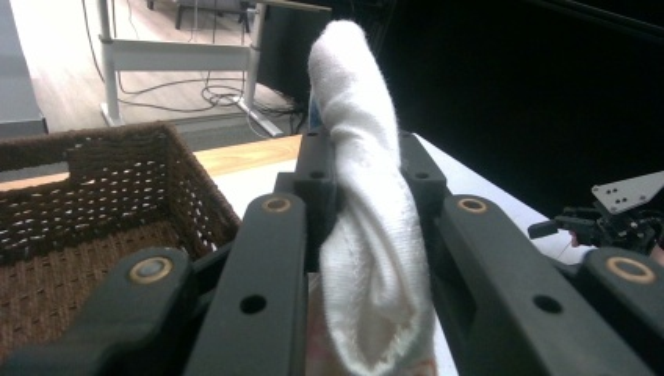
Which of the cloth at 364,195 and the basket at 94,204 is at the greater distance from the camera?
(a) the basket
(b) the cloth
(a) the basket

